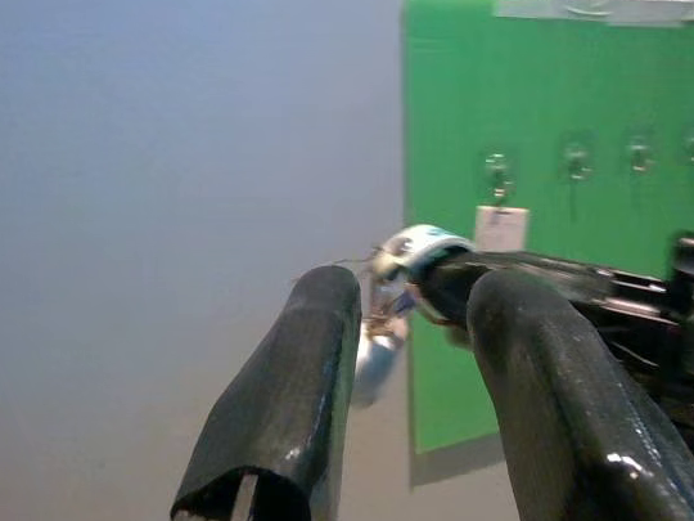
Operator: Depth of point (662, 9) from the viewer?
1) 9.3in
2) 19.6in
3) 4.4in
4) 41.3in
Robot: 2
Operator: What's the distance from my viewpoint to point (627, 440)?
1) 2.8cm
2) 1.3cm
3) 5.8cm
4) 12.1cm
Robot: 3
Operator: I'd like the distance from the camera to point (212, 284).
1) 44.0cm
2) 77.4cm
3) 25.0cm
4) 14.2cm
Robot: 1
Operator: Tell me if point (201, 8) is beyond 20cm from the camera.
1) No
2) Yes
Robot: 2
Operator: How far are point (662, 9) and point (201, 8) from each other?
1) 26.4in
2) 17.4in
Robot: 2
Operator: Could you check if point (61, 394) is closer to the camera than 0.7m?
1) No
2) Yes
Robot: 2
